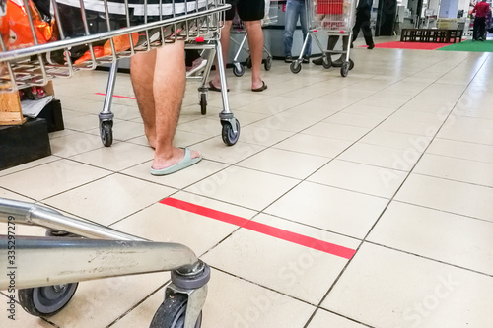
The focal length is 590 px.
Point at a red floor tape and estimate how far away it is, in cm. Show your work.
Pixel: (262, 229)
Edge pixels: (164, 199), (353, 254)
Apparent size = √((353 − 164)² + (254 − 199)²) = 197 px
Physical size ≈ 58.0 cm
Depth = focal length × physical size ÷ apparent size = 590 × 58.0 ÷ 197 = 173.7 cm
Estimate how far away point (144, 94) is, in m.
2.296
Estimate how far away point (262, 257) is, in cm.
164.7
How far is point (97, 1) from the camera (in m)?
1.247
